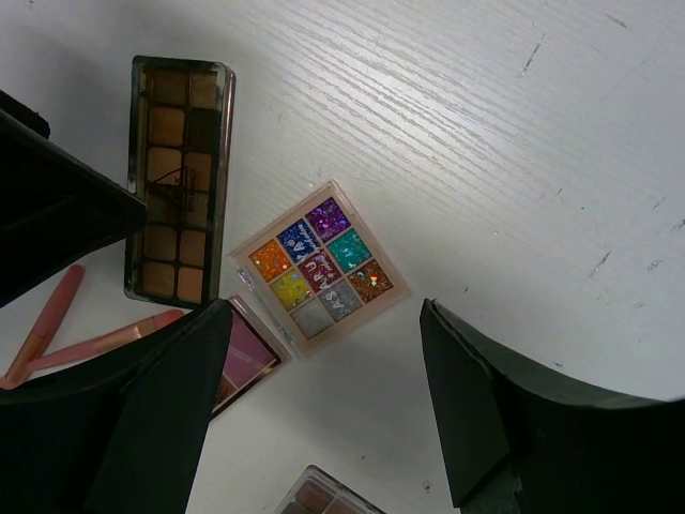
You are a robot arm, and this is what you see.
[request] If you cut the photo vertically between the brown eyeshadow palette seen at (x=182, y=102) and the multicolour palette seen at (x=322, y=273), would the multicolour palette seen at (x=322, y=273) be on the left-hand piece?
[reply] no
[request] Seen from the camera, does reaching the brown eyeshadow palette seen at (x=182, y=102) from its right put the hand between the multicolour palette seen at (x=322, y=273) and the brown eyeshadow palette seen at (x=182, y=102)?
[reply] yes
[request] Suppose a haze effect is added that grows stronger toward the top of the picture; which of the brown eyeshadow palette seen at (x=182, y=102) or the multicolour palette seen at (x=322, y=273) looks hazier?
[reply] the brown eyeshadow palette
